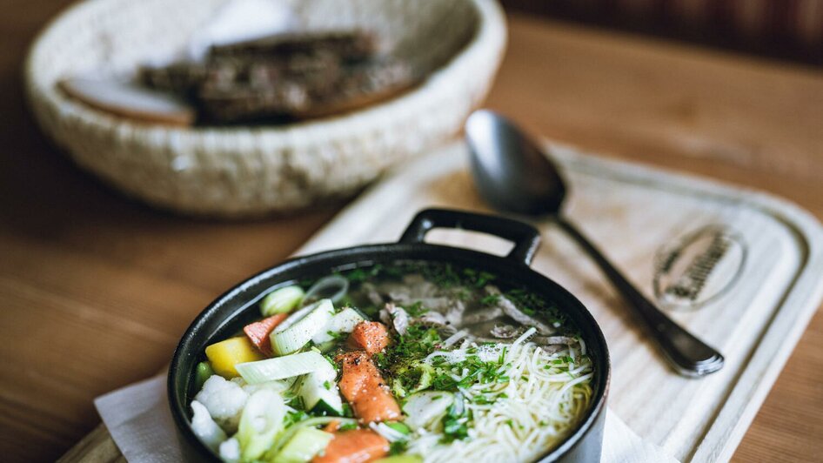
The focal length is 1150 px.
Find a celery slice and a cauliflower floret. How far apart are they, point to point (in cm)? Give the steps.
Celery slice: pixel (281, 367), depth: about 40.2 cm
Cauliflower floret: pixel (223, 401), depth: about 38.9 cm
Offset in the image plane: about 2.1 cm
Depth offset = 40.2 - 38.9 = 1.3 cm
Straight-line distance = sqrt(offset in the image plane^2 + depth offset^2) = sqrt(2.1^2 + 1.3^2) = 2.5 cm
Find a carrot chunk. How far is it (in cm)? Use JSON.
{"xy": [366, 389], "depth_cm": 39.9}
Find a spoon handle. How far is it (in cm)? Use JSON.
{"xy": [656, 319], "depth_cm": 48.4}
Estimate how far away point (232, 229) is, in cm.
58.6
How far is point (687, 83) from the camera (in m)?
0.722
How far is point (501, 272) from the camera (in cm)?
44.5
